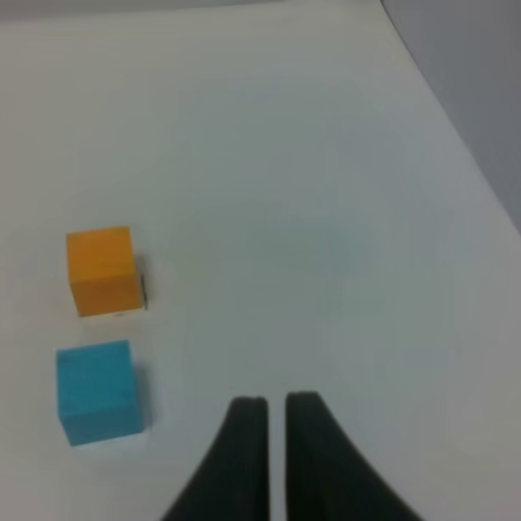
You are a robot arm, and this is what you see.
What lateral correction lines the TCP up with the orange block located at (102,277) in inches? left: 3.3
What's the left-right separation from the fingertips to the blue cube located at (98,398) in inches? left: 3.1
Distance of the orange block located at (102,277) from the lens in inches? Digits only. 16.1
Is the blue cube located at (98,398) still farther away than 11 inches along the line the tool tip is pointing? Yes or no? No.
